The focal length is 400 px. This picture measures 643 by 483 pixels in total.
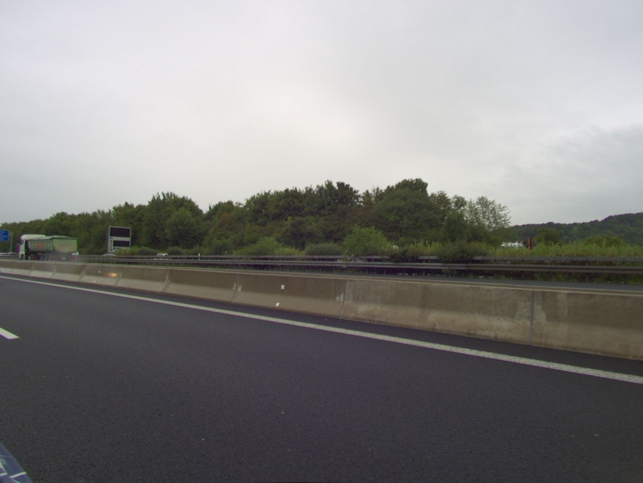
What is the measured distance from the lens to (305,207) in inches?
2717

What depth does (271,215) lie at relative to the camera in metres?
69.5

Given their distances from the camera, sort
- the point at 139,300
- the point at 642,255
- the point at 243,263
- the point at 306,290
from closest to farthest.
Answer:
the point at 306,290, the point at 139,300, the point at 642,255, the point at 243,263

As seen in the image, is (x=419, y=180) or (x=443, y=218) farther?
(x=419, y=180)

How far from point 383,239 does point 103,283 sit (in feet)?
57.2

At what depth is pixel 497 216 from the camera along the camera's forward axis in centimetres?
6465

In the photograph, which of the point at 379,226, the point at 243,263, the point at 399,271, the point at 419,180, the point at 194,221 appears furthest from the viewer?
the point at 194,221

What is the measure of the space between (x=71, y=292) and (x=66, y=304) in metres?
3.38

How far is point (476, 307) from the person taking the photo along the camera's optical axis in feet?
22.0

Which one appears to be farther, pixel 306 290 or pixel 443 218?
pixel 443 218

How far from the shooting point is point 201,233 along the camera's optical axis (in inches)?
2930

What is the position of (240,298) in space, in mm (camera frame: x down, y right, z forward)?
(1443, -2138, 10424)

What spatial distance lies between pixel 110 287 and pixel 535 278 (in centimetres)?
1996

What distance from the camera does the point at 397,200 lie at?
2204 inches

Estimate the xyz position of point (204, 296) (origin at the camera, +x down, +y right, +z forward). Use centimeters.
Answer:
(151, -330, 1122)

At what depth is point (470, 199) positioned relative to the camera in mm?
65331

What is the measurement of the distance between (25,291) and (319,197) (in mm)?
53302

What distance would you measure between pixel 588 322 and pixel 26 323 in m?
9.96

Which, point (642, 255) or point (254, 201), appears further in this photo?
point (254, 201)

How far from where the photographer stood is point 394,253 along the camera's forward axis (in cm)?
2486

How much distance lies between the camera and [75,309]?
9742 mm

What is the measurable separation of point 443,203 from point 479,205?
9029mm

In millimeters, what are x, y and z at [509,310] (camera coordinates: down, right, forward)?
(1047, 2948, 6430)
